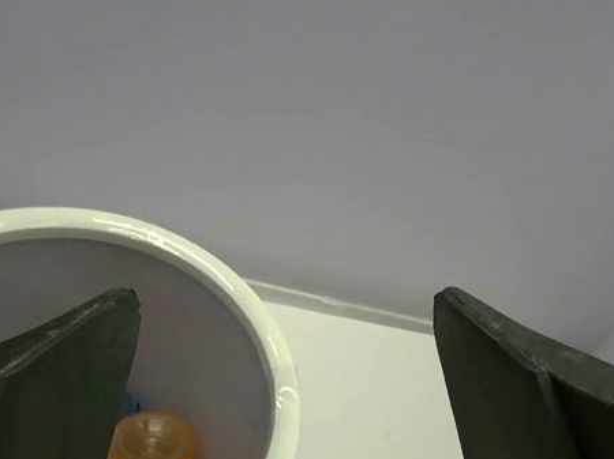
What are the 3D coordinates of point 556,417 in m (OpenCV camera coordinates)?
(0.036, 0.028, 0.077)

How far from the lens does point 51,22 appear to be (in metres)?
0.537

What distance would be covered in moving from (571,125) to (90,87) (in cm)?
58.3

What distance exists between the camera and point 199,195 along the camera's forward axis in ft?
2.289

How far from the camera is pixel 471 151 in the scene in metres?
0.692

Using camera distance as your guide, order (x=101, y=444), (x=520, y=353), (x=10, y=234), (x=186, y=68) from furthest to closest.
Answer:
(x=186, y=68), (x=10, y=234), (x=101, y=444), (x=520, y=353)

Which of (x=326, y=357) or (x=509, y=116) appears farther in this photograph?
(x=326, y=357)

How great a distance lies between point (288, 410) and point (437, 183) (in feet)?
1.553

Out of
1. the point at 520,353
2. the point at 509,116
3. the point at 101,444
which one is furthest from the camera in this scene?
the point at 509,116

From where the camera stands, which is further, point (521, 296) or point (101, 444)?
point (521, 296)

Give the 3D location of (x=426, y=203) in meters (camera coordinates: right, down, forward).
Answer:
(0.166, -0.036, 0.744)

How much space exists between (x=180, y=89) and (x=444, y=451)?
57.1cm

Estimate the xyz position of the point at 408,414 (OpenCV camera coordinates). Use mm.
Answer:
(141, 258, 736)

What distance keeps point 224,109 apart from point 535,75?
368 millimetres

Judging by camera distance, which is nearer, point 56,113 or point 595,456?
point 595,456

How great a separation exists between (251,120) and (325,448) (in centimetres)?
40.3

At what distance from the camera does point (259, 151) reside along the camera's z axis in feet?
2.172

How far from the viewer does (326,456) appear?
2.066ft

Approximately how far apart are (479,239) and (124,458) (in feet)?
1.950

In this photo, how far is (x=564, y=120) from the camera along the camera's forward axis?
0.674m

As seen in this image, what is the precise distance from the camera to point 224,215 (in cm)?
72.4

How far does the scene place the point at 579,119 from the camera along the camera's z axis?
2.213 ft

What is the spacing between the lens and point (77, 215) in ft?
1.212
